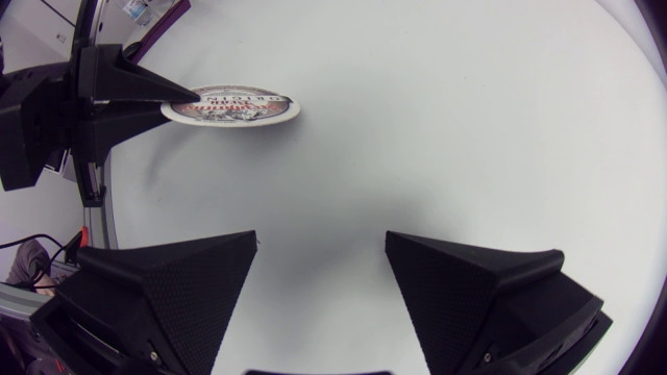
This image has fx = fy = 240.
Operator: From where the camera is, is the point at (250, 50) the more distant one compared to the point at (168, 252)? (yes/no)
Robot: yes
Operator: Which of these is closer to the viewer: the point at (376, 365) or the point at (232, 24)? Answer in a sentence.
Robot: The point at (376, 365) is closest.
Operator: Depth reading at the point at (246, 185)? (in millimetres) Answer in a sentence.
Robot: It's about 175mm away.
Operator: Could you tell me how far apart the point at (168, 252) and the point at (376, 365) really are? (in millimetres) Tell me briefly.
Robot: Approximately 132mm.
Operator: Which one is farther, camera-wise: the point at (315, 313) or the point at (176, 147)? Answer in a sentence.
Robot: The point at (176, 147) is further away.
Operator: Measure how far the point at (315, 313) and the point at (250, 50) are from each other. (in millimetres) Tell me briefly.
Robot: Close to 260mm.
